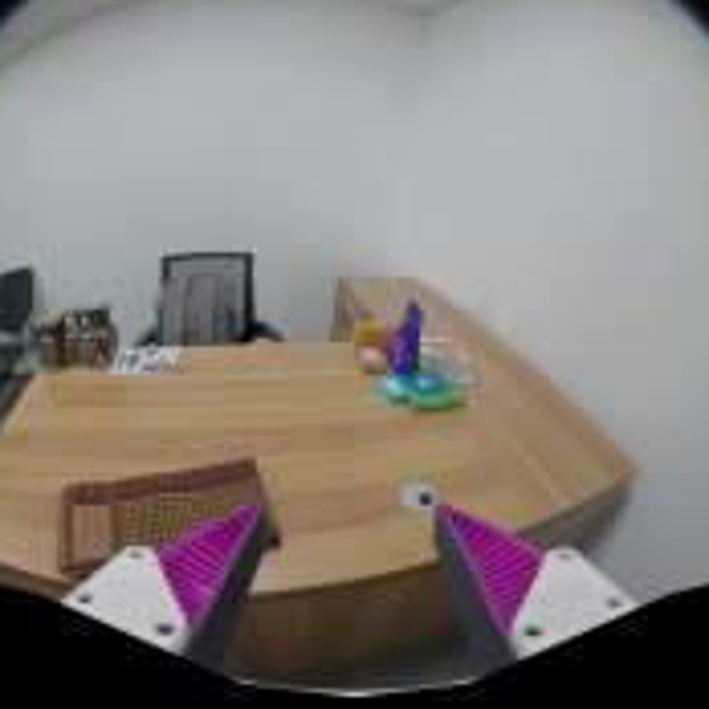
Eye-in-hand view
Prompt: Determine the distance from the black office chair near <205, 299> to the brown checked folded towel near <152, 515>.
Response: 1002 mm.

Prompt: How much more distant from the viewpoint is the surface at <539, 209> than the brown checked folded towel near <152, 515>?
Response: 659 mm.

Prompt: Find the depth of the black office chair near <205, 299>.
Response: 1286 mm.

